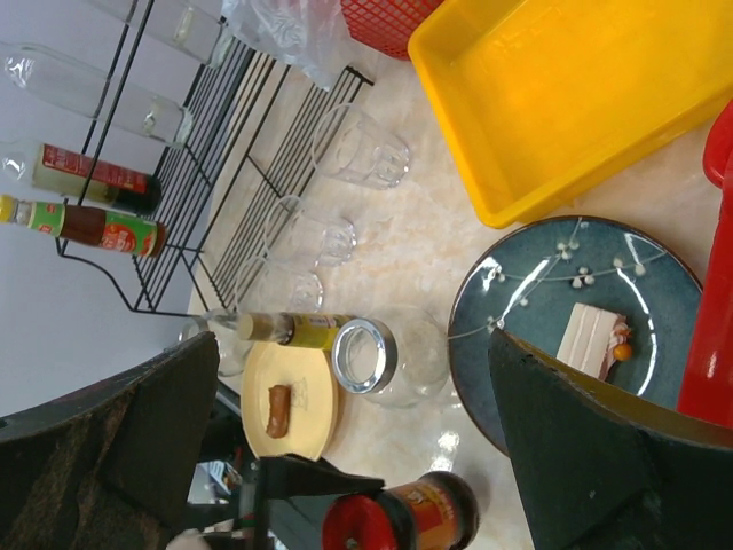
If the red lid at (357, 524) were picked up and set down at the yellow tray at (553, 92), it would have traveled across the image to the right.
Compared with the plate at (522, 289), the red lid sits to the left in the photo.
Vertical direction in the photo, the red lid to the plate at (522, 289): up.
the on-screen vertical direction for getting the plate at (522, 289) to the yellow tray at (553, 92) is up
